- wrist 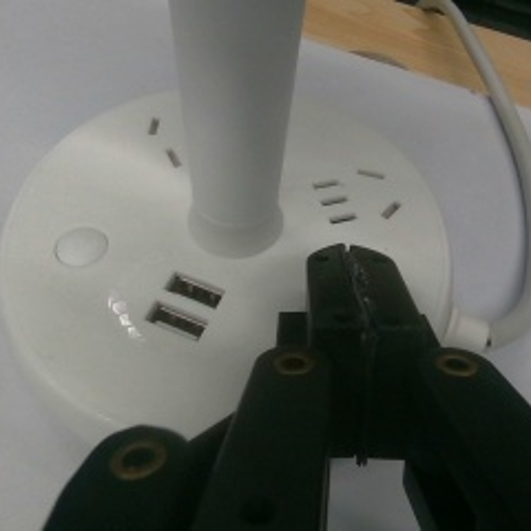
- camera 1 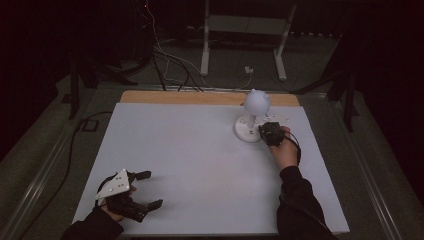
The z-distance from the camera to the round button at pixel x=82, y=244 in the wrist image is 12 cm.
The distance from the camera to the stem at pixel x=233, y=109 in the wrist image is 9 cm.
